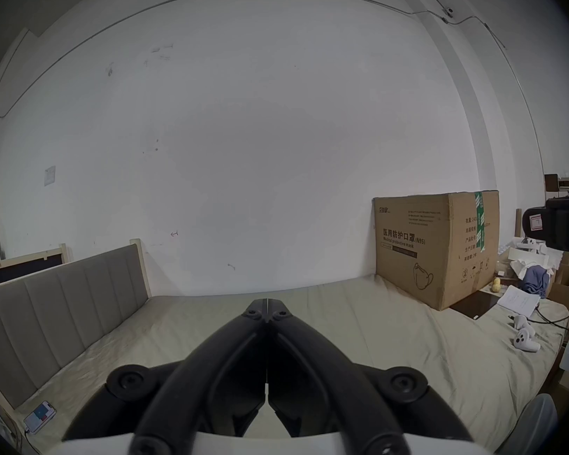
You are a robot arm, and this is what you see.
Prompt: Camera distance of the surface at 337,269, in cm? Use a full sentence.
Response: The surface at 337,269 is at a depth of 122.4 cm.

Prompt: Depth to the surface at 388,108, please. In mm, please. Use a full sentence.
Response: From where the picture was taken, the surface at 388,108 is about 1160 mm away.

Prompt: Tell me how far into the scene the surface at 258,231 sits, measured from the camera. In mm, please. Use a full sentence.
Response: The surface at 258,231 is at a depth of 1142 mm.

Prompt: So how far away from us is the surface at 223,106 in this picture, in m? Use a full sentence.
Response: Relative to the camera, the surface at 223,106 sits at a depth of 1.039 m.

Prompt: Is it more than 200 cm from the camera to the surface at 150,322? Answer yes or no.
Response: No.

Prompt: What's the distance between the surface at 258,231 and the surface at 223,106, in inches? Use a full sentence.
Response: Taking depth into account, the surface at 258,231 and the surface at 223,106 are 31.8 in apart.

